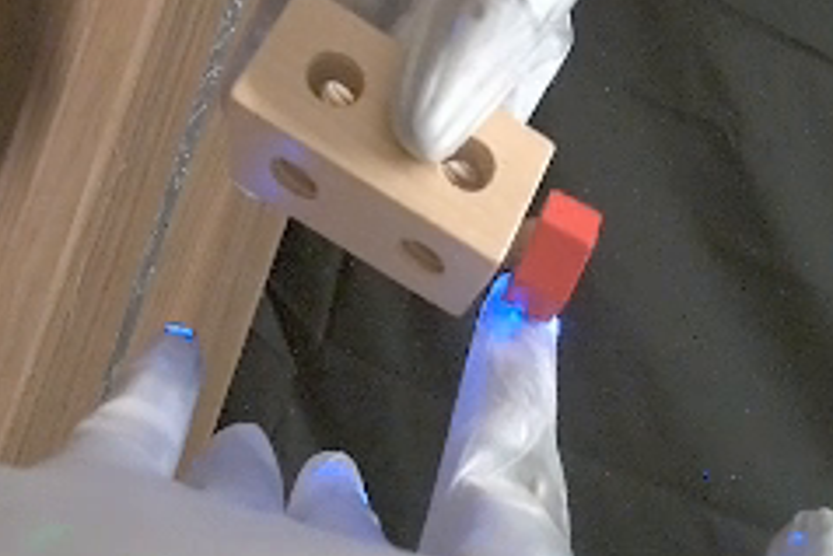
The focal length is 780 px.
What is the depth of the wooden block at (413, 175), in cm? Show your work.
True size ≈ 5.8 cm
Edges: (247, 69), (512, 239)
Size in pixels = √((512 − 247)² + (239 − 69)²) = 315 px
Depth = focal length × true size / size in pixels = 780 × 5.8 / 315 = 14.4 cm
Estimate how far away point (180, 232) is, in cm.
43.1
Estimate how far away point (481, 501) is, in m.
0.115
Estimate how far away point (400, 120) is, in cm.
15.1
